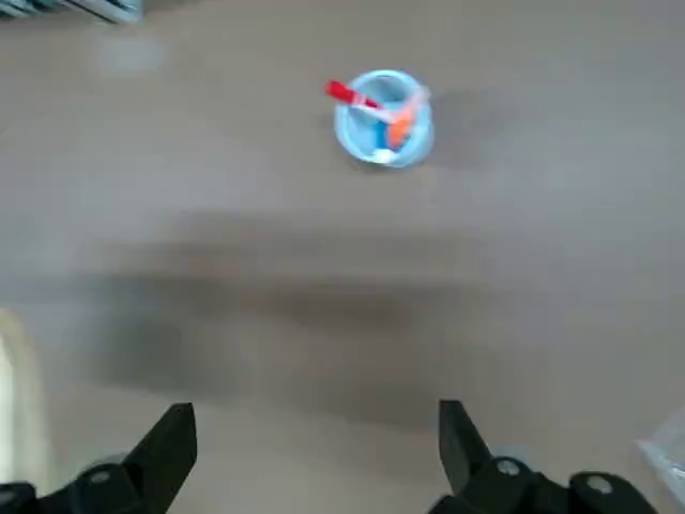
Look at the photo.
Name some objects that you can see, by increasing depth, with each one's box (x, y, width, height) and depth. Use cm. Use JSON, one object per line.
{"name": "red marker", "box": [325, 80, 57, 29], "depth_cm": 39.3}
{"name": "orange marker", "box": [386, 87, 43, 61], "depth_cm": 42.7}
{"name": "light blue cup", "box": [334, 70, 99, 98], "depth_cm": 43.9}

